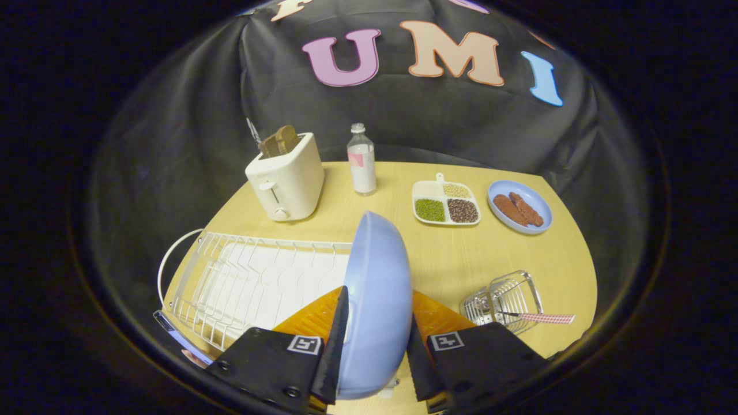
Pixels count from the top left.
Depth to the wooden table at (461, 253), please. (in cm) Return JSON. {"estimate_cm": 32.8}
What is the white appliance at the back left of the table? A toaster
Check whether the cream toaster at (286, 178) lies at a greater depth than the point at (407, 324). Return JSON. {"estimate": true}
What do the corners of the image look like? They are black, because the wide-angle view fades out towards the edges.
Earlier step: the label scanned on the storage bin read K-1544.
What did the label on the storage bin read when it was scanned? K-1544
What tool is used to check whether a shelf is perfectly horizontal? A spirit level
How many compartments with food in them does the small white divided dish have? It has three compartments with food in them.
